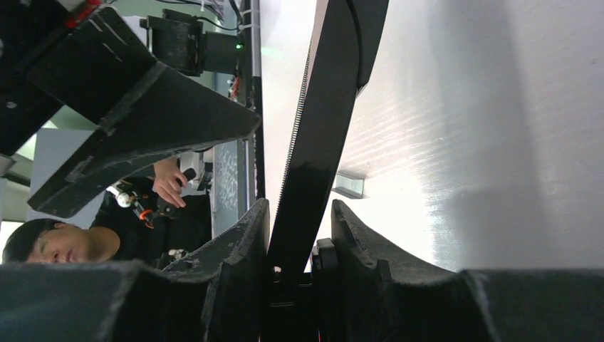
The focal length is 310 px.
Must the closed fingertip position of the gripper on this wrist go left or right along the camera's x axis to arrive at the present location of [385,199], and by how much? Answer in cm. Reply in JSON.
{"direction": "right", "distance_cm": 4.7}

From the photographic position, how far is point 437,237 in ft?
0.443

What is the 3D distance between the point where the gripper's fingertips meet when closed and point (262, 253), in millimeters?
42

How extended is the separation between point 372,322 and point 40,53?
17.4 cm

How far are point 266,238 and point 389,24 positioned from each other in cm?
13.2

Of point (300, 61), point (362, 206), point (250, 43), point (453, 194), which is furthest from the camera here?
point (250, 43)

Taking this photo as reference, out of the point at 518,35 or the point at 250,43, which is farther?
the point at 250,43

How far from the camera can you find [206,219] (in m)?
1.181

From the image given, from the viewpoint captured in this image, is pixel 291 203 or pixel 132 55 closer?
pixel 291 203

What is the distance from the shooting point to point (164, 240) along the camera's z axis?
111.2 cm

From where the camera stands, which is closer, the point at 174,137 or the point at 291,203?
the point at 291,203

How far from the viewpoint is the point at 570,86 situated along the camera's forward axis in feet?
0.294

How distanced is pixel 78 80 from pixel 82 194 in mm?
58

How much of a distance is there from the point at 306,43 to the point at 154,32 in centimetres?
26.7

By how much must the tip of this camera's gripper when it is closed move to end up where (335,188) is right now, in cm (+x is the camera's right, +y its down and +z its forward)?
(2.4, -0.5, 7.0)

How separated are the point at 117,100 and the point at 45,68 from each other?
0.035 meters

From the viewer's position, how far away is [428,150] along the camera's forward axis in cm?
14.1

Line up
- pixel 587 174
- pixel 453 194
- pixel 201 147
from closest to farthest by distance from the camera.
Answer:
1. pixel 587 174
2. pixel 453 194
3. pixel 201 147

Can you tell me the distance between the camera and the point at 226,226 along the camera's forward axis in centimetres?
65.6

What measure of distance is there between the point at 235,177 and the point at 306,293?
478 mm

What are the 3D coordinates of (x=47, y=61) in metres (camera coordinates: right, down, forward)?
(-0.114, -0.049, 0.134)

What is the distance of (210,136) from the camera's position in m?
0.147

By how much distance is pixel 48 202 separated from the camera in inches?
6.01

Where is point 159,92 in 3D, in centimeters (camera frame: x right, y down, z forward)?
(-7.8, -4.2, 16.3)

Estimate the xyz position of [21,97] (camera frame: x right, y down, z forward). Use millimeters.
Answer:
(-134, -35, 144)

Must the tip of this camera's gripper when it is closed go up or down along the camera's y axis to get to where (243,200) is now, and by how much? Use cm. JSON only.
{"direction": "down", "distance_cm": 3.1}

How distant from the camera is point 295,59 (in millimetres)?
303
